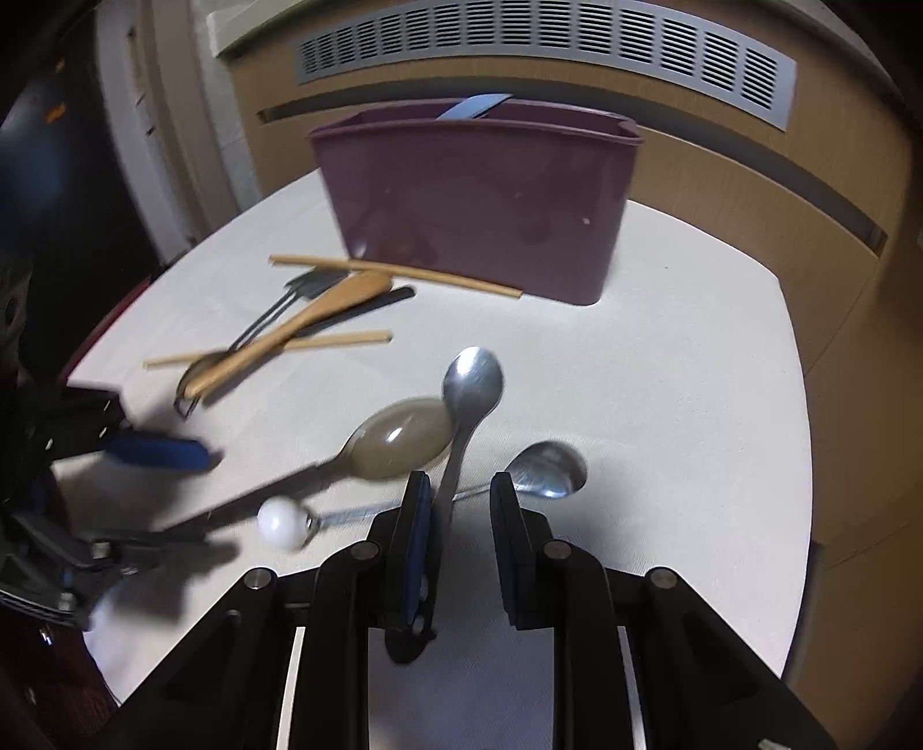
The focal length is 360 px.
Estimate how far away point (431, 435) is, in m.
0.146
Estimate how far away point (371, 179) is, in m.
0.174
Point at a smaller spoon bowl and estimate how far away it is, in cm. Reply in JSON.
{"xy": [548, 461], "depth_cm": 14.2}
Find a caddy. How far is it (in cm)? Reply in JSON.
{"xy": [479, 202], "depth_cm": 16.7}
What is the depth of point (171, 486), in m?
0.141
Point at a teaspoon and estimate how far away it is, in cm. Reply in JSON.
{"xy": [470, 386], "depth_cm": 16.6}
